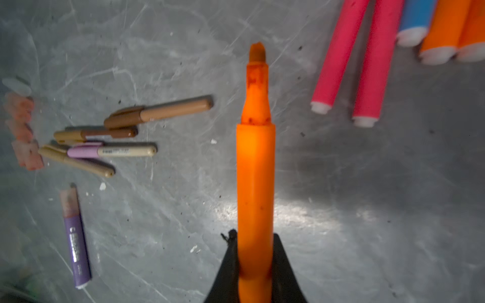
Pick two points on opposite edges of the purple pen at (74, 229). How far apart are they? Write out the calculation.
Actual span ≈ 13.0 cm
Edge pixels: (67, 189), (84, 287)
Span in the image = √((84 − 67)² + (287 − 189)²) = 99 px
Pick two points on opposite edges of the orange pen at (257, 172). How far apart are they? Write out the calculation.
Actual span ≈ 1.5 cm
Edge pixels: (237, 172), (274, 172)
Span in the image = 274 − 237 = 37 px
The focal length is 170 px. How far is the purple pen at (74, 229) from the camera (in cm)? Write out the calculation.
Depth = focal length × actual span ÷ span in the image = 170 × 13.0 ÷ 99 = 22.3 cm
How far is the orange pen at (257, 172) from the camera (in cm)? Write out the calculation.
Depth = focal length × actual span ÷ span in the image = 170 × 1.5 ÷ 37 = 6.9 cm
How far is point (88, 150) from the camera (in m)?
0.20
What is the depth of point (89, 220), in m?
0.24
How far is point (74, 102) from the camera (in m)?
0.22
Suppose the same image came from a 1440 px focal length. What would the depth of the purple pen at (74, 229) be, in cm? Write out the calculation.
Depth = focal length × actual span ÷ span in the image = 1440 × 13.0 ÷ 99 = 189.1 cm
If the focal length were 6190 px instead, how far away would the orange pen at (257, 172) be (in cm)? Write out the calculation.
Depth = focal length × actual span ÷ span in the image = 6190 × 1.5 ÷ 37 = 250.9 cm
